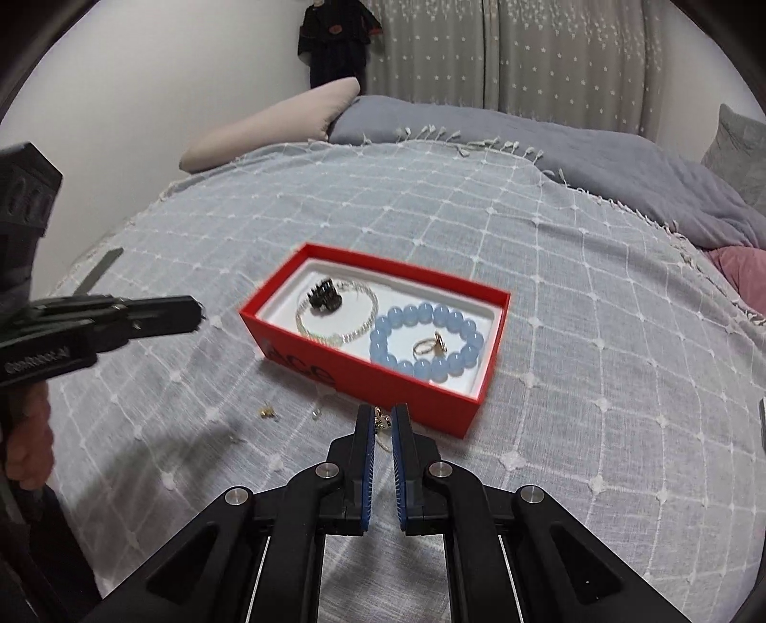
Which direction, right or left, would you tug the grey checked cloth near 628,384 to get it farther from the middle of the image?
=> right
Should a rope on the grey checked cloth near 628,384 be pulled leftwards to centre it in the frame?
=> yes
